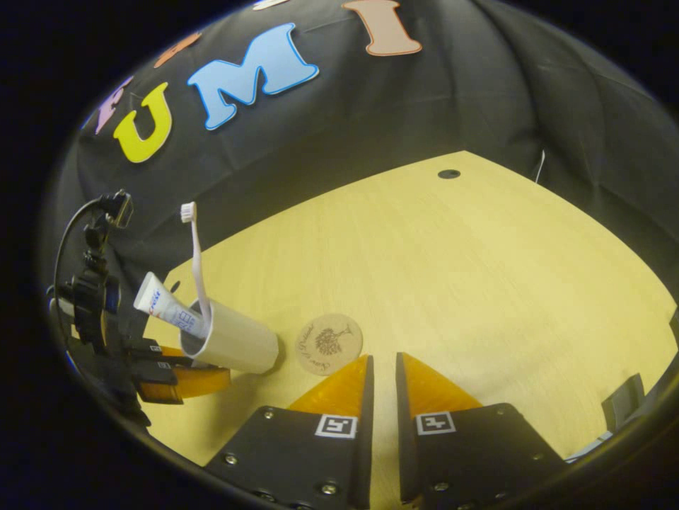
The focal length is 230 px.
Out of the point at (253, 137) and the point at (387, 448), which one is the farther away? point at (253, 137)
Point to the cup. (235, 346)
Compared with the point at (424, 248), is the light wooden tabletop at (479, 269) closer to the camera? Yes
